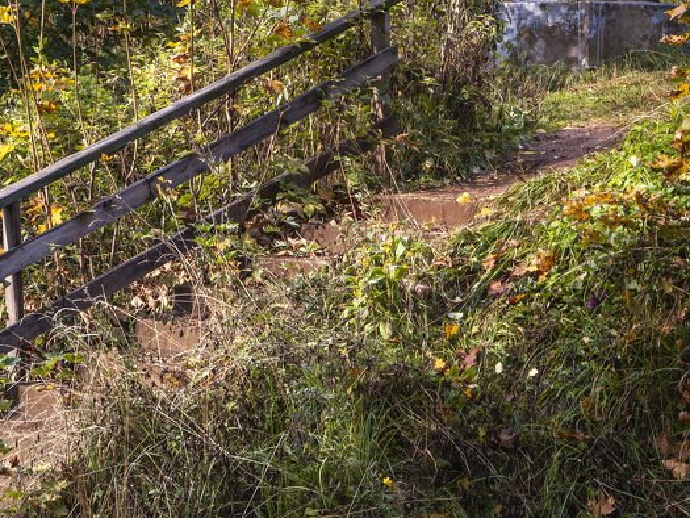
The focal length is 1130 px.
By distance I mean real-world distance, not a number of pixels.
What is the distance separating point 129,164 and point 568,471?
10.5 feet

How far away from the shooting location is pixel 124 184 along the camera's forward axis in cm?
628

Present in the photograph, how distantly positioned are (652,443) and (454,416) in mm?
682

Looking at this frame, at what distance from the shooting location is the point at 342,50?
692cm

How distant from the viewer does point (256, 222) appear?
621 cm

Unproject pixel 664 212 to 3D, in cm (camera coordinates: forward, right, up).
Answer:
(453, 121, 18)

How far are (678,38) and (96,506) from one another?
9.10 feet

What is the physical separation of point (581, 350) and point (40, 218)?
304 cm

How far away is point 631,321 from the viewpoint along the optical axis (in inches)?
178

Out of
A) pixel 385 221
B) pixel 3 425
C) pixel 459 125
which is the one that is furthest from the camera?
pixel 459 125

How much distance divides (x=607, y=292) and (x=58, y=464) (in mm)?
2271

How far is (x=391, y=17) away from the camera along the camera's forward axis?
7879 mm

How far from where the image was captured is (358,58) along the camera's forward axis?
6995 mm

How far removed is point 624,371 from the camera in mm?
4419

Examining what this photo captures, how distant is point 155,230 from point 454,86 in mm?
2306

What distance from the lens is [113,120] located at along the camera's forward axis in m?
6.48

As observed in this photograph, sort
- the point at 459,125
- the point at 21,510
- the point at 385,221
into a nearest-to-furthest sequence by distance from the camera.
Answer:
the point at 21,510 < the point at 385,221 < the point at 459,125

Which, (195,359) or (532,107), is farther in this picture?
(532,107)

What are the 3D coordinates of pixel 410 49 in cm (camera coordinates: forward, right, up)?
(729, 41, 134)

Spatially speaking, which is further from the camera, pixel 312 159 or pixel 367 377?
pixel 312 159

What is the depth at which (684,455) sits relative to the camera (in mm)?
3997

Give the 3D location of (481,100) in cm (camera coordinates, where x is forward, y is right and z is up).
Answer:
(740, 87, 102)

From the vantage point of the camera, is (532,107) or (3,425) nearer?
(3,425)
